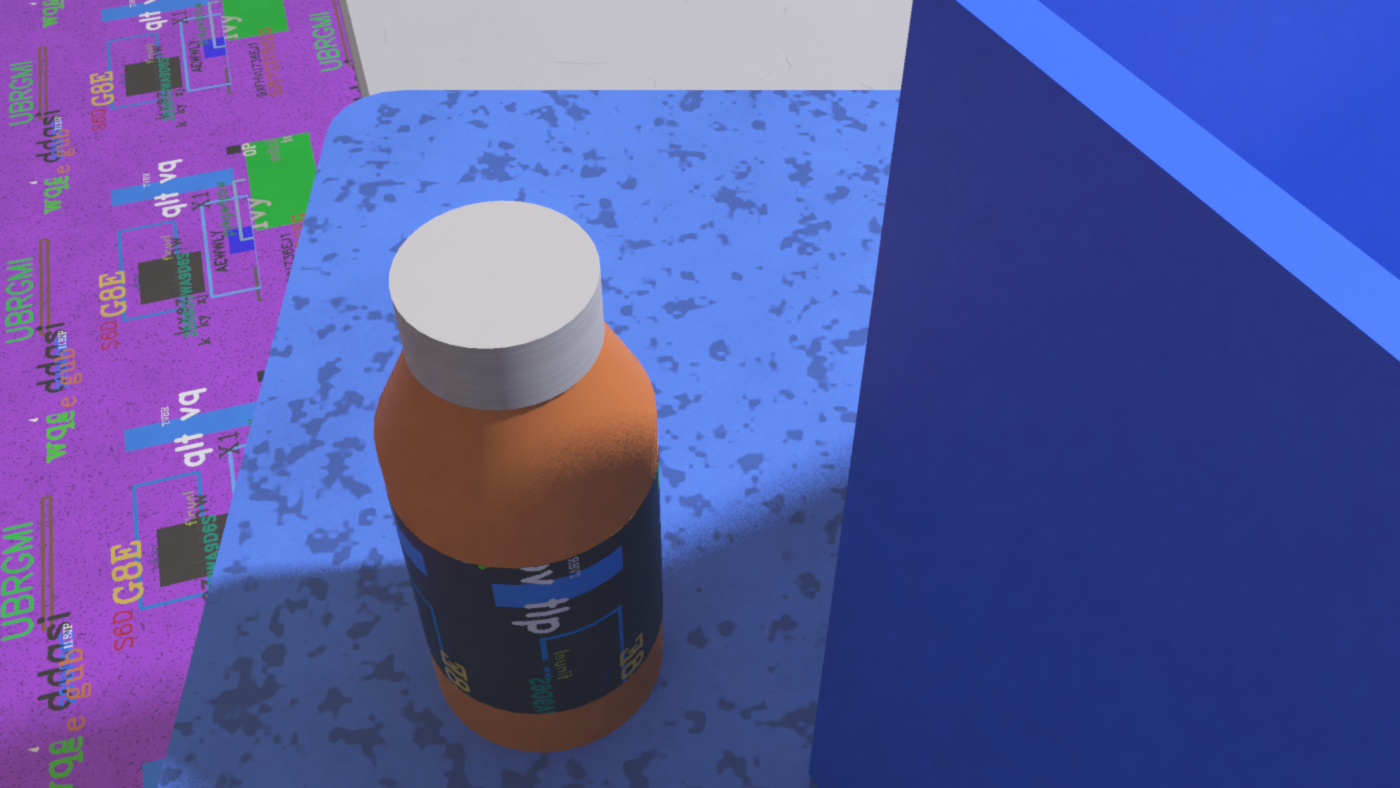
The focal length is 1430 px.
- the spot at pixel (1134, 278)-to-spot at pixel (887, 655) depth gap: 3 in
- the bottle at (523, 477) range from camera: 8 in
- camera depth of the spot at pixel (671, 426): 13 in
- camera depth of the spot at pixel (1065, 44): 5 in
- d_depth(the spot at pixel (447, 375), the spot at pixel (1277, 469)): 3 in
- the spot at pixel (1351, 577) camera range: 5 in
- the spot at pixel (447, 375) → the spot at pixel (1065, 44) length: 4 in
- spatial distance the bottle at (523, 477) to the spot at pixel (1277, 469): 5 in
